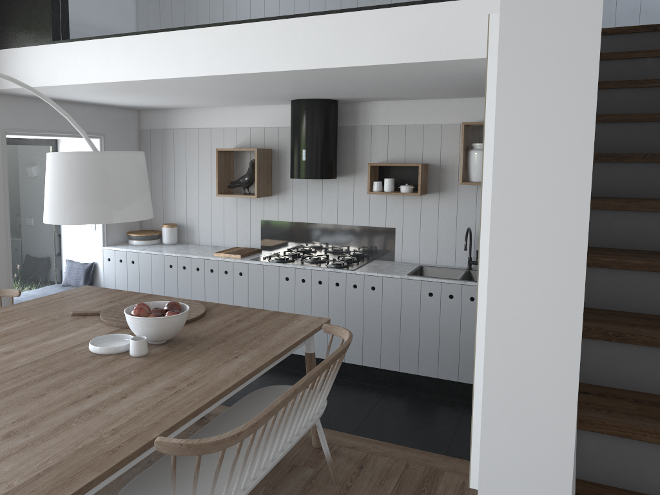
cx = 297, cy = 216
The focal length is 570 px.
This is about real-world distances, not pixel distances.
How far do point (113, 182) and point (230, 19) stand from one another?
1600 mm

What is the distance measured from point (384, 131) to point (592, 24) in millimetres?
3955

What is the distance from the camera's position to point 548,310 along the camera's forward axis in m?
1.10

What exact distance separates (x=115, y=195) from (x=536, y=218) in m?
1.68

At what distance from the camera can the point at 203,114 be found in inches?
226

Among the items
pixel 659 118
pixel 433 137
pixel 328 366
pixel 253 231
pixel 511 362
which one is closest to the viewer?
pixel 511 362

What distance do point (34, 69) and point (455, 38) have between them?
116 inches

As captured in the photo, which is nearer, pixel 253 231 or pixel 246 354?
pixel 246 354

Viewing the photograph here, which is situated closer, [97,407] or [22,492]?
[22,492]

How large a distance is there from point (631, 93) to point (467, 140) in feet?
5.58

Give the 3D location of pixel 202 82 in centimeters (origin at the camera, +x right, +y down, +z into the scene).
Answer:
(-64, -89, 379)

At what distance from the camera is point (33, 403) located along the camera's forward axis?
2114mm

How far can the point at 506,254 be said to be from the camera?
1128 millimetres

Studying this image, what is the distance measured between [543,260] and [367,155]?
4.00 m

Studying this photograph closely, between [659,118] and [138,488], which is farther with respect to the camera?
[659,118]

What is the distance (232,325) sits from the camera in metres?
3.11

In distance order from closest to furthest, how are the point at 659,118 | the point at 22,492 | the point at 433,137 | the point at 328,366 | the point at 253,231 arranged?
the point at 22,492, the point at 328,366, the point at 659,118, the point at 433,137, the point at 253,231

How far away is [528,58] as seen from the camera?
1.08 meters

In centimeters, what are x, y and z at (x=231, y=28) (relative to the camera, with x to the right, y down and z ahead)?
(-39, -111, 335)

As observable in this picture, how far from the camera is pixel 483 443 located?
3.88 feet

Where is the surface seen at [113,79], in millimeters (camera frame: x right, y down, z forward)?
(-1216, -909, 3768)

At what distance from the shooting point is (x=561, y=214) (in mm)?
1078

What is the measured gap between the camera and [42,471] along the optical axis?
1663mm
